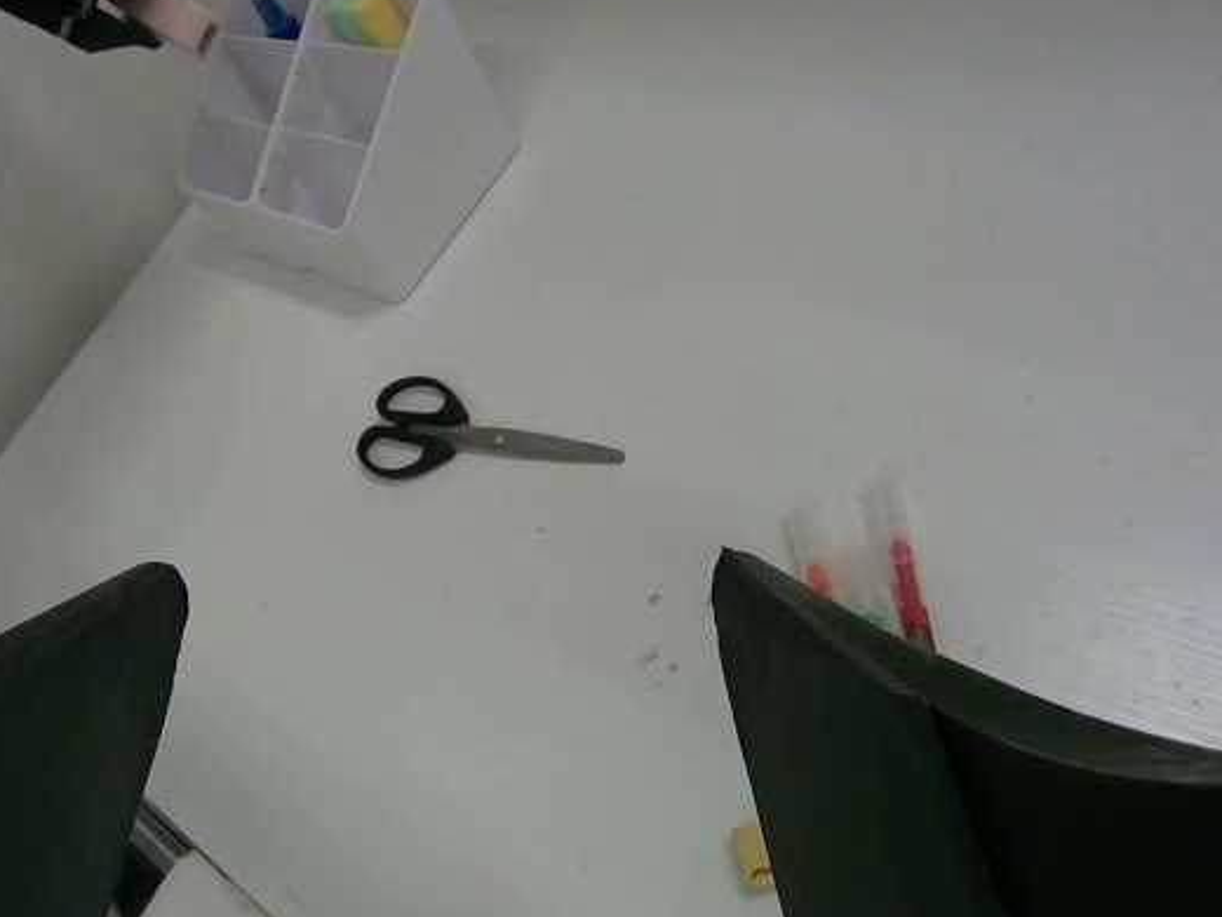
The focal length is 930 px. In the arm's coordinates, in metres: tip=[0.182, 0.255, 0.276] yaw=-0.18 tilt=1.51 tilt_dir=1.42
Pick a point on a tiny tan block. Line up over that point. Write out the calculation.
Tiny tan block: pixel (748, 868)
Spot straight below the gripper: (781, 883)
Gap right in the picture ≈ -0.009 m
Gap up in the picture ≈ 0.004 m
Picture right, in the arm's axes = (cos(yaw), sin(yaw)) = (cos(-0.18), sin(-0.18)) = (0.984, -0.179)
Picture up, in the arm's axes = (-sin(yaw), cos(yaw)) = (0.179, 0.984)
Move = gap right × picture right + gap up × picture up = -0.009 × (0.984, -0.179) + 0.004 × (0.179, 0.984) = (-0.008, 0.006) m
Goal = tip + move = (0.182, 0.255) + (-0.008, 0.006) = (0.174, 0.261) m
Distance to move = √((-0.008)² + 0.006²) = 0.010 m
Lined up before moving (within 0.02 m)? 0.010 < 0.02, so yes
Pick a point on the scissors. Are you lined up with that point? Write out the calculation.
Scissors: pixel (440, 433)
Spot straight below the gripper: (781, 883)
Gap right in the picture ≈ -0.136 m
Gap up in the picture ≈ 0.240 m
Picture right, in the arm's axes = (cos(yaw), sin(yaw)) = (cos(-0.18), sin(-0.18)) = (0.984, -0.179)
Picture up, in the arm's axes = (-sin(yaw), cos(yaw)) = (0.179, 0.984)
Move = gap right × picture right + gap up × picture up = -0.136 × (0.984, -0.179) + 0.240 × (0.179, 0.984) = (-0.091, 0.261) m
Goal = tip + move = (0.182, 0.255) + (-0.091, 0.261) = (0.091, 0.516) m
Distance to move = √((-0.091)² + 0.261²) = 0.276 m
Lined up (within 0.02 m)? 0.276 ≥ 0.02, so no
